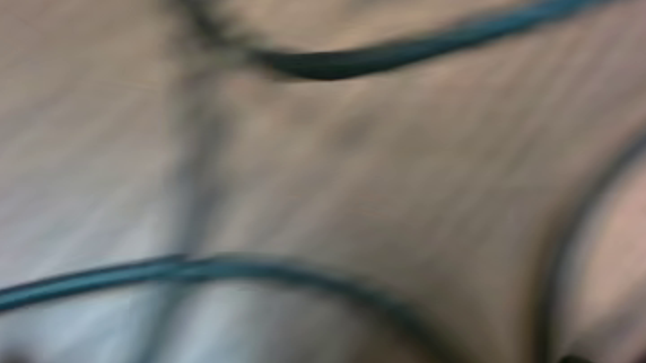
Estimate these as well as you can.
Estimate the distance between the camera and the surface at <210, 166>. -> 12.3 cm
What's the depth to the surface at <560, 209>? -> 12.6 cm
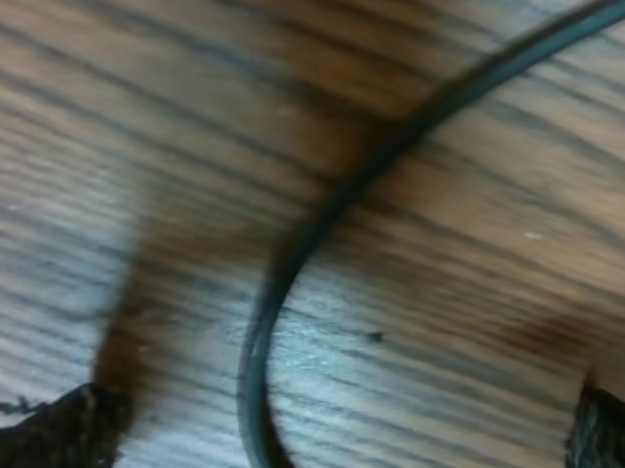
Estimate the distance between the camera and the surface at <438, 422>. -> 9.9 cm
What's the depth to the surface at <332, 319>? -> 9.2 cm
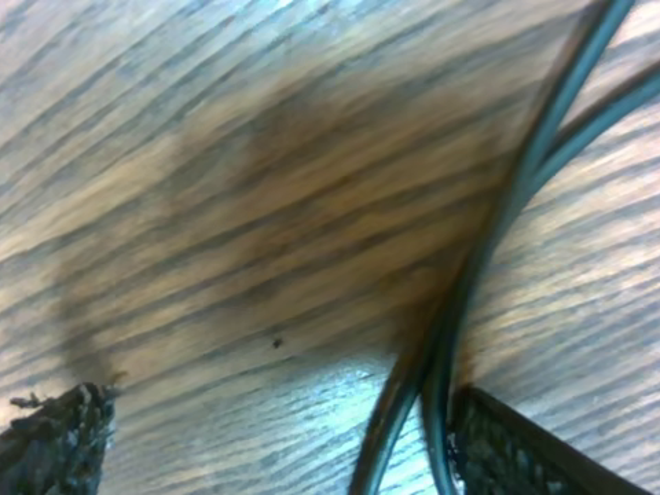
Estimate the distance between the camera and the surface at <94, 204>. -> 8.4 cm
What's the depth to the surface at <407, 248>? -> 8.9 cm
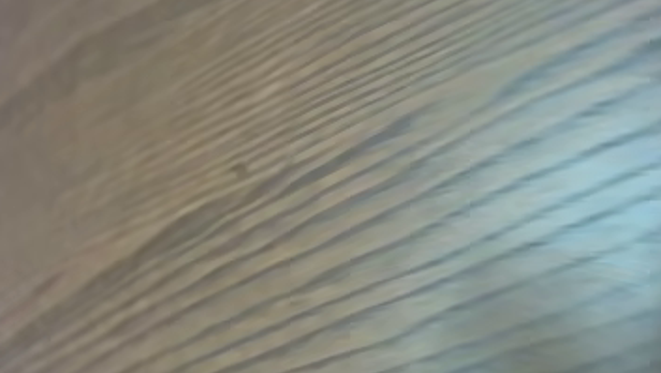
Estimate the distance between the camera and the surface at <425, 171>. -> 20.8 cm
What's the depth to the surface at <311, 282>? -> 22.8 cm
